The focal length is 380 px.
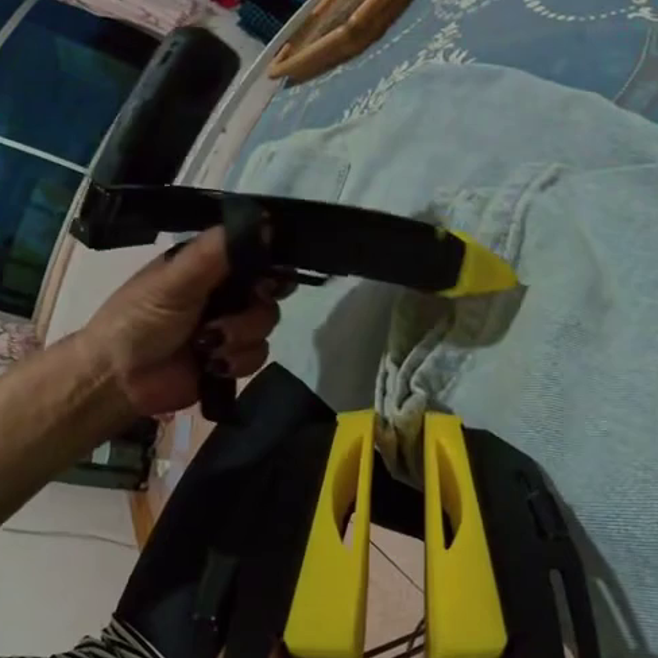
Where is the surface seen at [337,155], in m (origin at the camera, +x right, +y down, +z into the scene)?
(0.005, -0.229, 0.490)

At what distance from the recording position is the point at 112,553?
6.710 feet

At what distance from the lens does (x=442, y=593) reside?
56 millimetres

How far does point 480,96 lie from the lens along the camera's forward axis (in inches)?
12.72

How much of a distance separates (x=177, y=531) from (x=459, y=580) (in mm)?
317

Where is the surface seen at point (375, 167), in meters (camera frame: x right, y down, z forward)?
(0.046, -0.182, 0.415)

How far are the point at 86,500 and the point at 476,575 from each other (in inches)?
131.08

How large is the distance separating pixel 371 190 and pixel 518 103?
17.2 cm

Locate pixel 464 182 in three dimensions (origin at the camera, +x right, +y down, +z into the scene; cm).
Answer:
(10.7, -12.8, 30.2)

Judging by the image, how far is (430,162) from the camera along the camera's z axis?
0.35m

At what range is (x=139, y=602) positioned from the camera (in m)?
0.25

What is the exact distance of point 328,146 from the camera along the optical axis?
0.52 m

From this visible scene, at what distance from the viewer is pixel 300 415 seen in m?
0.36

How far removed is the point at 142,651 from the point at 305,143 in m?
0.62

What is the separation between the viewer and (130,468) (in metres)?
2.78

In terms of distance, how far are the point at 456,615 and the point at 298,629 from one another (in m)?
0.03

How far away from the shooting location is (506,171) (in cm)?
26.7
